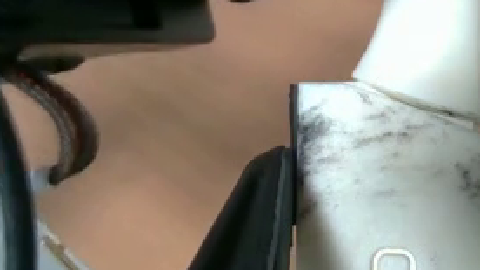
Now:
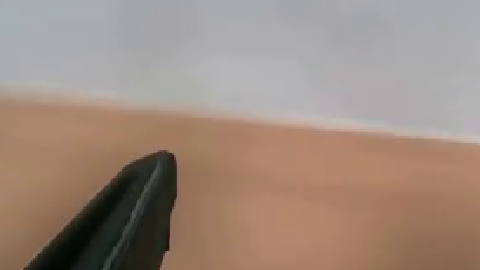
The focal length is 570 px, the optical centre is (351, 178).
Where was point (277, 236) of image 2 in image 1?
out of view
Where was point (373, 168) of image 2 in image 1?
out of view
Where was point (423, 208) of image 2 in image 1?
out of view
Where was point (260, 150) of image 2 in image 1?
out of view
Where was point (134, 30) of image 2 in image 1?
out of view
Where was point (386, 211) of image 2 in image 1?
out of view
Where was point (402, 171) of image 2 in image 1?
out of view
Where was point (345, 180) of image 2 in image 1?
out of view
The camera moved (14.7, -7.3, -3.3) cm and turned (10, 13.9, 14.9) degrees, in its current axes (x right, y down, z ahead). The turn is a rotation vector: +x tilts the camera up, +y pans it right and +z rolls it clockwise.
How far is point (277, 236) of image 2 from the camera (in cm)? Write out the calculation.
In image 1: out of view, so can't triangulate
Depth by eye: about 64.1 cm
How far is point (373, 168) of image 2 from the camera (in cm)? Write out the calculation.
In image 1: out of view, so can't triangulate
Depth by eye: about 69.7 cm
